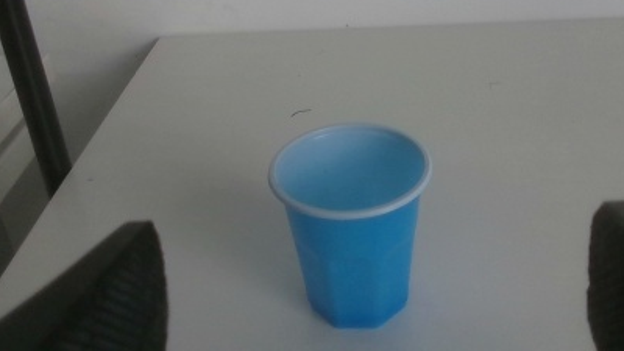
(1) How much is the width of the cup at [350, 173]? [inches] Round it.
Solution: 2 inches
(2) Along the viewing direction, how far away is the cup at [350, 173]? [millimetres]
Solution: 352 millimetres
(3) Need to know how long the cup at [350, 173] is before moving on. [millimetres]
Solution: 91 millimetres
